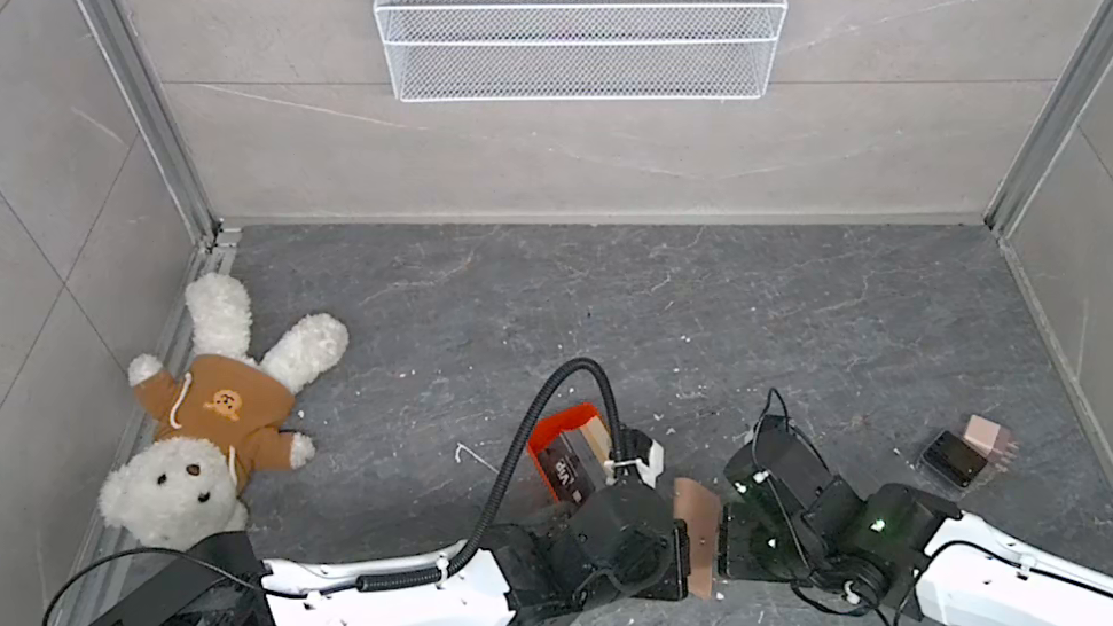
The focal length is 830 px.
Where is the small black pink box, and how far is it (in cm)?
(961, 460), 96.0 cm
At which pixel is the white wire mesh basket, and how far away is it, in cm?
(682, 48), 100.4 cm
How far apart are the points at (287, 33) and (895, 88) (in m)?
0.782
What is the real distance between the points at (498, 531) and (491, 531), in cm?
0.7
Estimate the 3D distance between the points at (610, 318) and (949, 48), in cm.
55.2
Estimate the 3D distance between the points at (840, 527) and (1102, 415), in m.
0.663
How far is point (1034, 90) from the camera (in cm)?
110.0
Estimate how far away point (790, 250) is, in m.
1.200
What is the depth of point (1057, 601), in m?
0.499
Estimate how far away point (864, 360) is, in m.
1.084
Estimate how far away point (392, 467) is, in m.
0.978
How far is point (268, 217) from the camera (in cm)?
126.7
